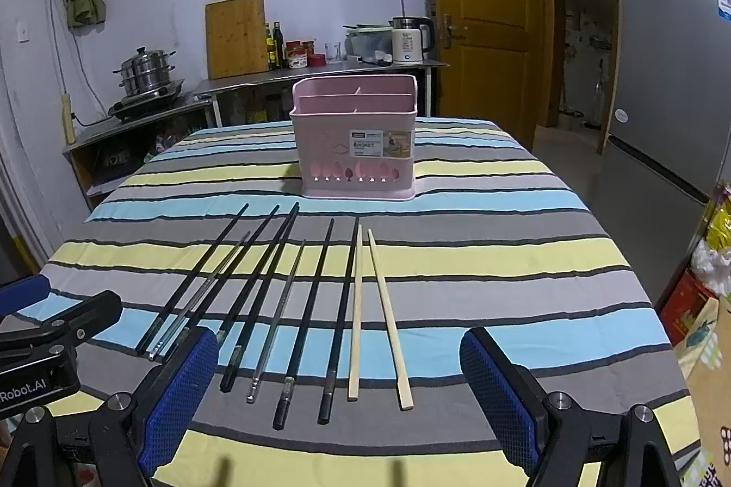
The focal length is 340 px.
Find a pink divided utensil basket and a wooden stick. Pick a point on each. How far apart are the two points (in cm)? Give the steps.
Pink divided utensil basket: at (352, 123), depth ≈ 35.8 cm
Wooden stick: at (406, 400), depth ≈ 19.8 cm
Gap in the image plane ≈ 23.7 cm
Depth gap = 35.8 - 19.8 = 16.0 cm
Total distance = √(gap in the image plane² + depth gap²) = √(23.7² + 16.0²) = 28.6 cm
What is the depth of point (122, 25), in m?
1.233
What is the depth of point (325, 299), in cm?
28.1
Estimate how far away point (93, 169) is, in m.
1.295
